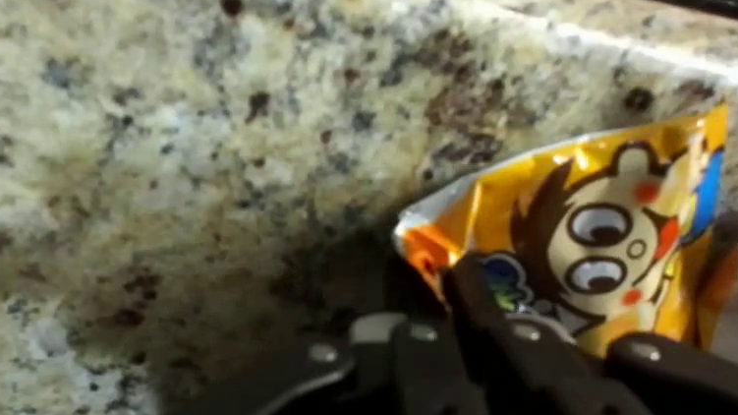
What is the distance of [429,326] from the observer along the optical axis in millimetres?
130

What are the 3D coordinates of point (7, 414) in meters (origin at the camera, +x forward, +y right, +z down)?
(0.166, -0.088, 0.050)

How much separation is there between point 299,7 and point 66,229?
0.066m

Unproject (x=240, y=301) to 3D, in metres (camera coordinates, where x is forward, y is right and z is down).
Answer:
(0.168, -0.031, 0.022)

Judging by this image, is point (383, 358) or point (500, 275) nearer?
point (383, 358)

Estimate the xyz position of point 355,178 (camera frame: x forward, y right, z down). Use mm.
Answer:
(159, -3, -6)

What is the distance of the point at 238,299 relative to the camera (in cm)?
16.7

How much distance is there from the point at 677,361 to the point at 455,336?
36 mm

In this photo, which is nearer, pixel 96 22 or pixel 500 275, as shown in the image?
pixel 96 22

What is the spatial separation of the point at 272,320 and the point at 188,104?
6.0cm

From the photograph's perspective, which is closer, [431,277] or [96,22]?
[96,22]

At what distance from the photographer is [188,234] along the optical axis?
0.507 feet

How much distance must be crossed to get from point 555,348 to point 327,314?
0.217ft

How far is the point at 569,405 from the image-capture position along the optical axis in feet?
0.334

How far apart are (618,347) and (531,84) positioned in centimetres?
6.0

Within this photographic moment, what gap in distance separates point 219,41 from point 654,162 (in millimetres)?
94

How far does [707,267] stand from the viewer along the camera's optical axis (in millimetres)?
192

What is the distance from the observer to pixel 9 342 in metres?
0.156

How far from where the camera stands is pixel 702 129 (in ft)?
0.537

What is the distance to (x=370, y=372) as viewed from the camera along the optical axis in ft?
0.407

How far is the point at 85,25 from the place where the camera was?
0.417ft
